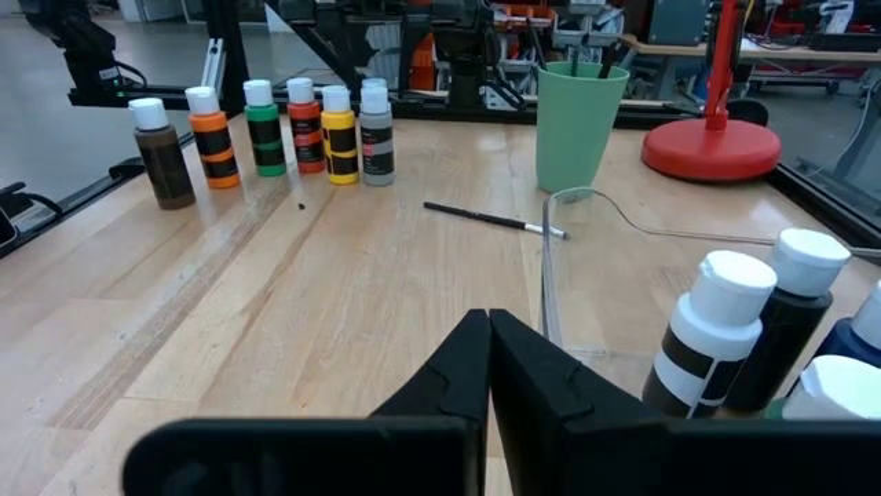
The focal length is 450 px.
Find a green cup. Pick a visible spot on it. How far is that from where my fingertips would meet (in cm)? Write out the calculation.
Where the fingertips would meet: at (485, 328), depth ≈ 10.9 cm
Green cup: at (581, 124), depth ≈ 43.1 cm
Forward = object depth − fingertip depth = 43.1 − 10.9 = 32.2 cm
Right of the fingertips ≈ 12.4 cm
Down from the fingertips ≈ -14.1 cm
Straight-line distance = √(forward² + right² + down²) = √(32.2² + 12.4² + (-14.1)²) = 37.3 cm
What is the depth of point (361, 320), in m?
0.310
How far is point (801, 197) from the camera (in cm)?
47.2
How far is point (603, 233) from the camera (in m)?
0.416
